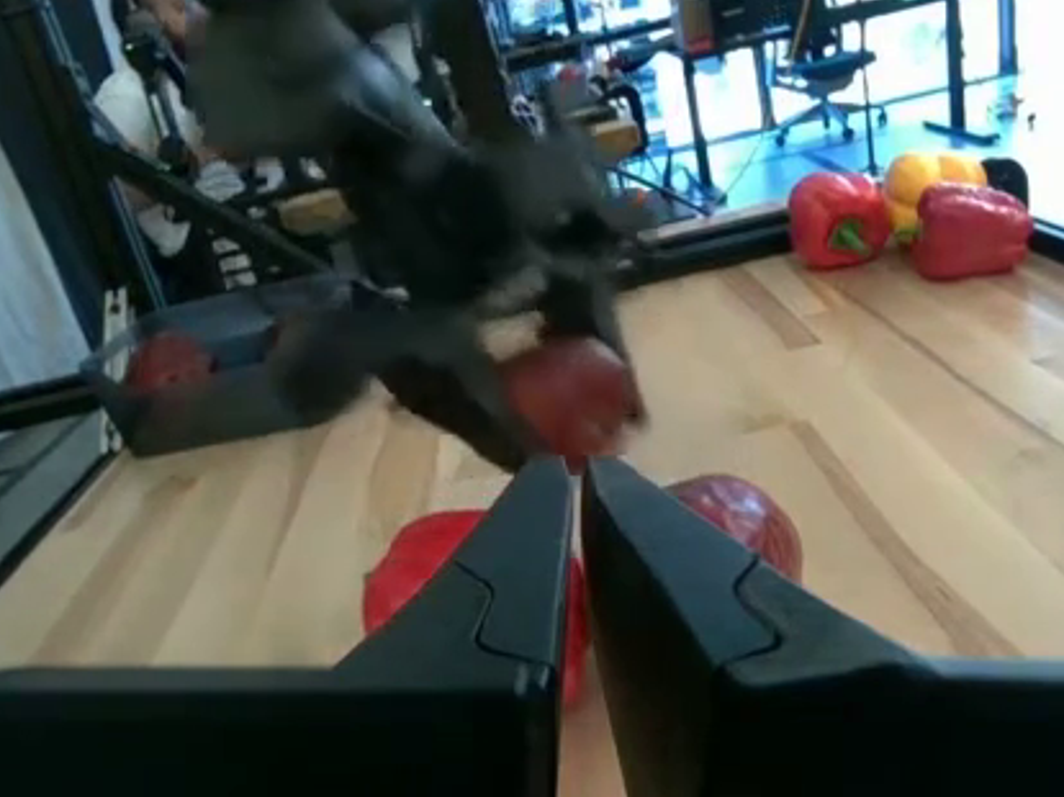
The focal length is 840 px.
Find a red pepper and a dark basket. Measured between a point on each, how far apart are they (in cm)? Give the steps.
Red pepper: at (972, 219), depth ≈ 59.3 cm
Dark basket: at (173, 417), depth ≈ 63.5 cm
Offset across the image ≈ 60.6 cm
Depth offset = 63.5 − 59.3 = 4.2 cm
Total distance = √(offset across the image² + depth offset²) = √(60.6² + 4.2²) = 60.7 cm
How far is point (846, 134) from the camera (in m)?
4.032
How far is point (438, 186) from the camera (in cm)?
34.4
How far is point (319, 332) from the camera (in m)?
0.314
